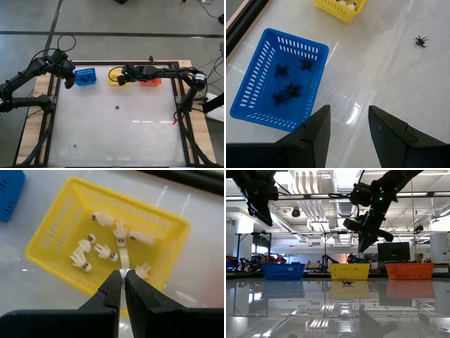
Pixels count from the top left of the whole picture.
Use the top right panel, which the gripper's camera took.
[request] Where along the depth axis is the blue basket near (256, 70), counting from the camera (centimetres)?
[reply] It's roughly 25.1 centimetres from the lens.
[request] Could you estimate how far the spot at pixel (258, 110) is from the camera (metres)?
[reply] It's roughly 0.271 metres from the lens.
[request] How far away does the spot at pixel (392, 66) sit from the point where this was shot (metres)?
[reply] Depth: 0.340 metres.
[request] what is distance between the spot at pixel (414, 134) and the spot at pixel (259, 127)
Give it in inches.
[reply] That's roughly 10.9 inches.
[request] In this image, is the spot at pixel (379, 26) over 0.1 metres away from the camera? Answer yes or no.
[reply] Yes
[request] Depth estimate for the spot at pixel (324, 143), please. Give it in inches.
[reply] The spot at pixel (324, 143) sits about 3.1 inches away.
